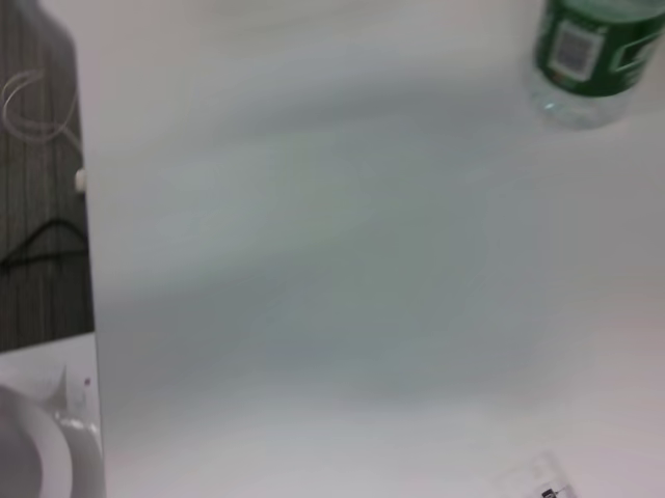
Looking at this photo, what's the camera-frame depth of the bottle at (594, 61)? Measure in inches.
The bottle at (594, 61) sits about 12.2 in away.
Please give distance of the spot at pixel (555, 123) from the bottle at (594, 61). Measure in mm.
Roughly 53 mm in a straight line.
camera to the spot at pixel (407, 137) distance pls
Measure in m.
The spot at pixel (407, 137) sits about 0.364 m away.
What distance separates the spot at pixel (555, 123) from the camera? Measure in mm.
It's 360 mm away.
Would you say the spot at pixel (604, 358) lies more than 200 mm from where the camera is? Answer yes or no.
Yes.
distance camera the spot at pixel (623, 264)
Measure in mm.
Approximately 321 mm.
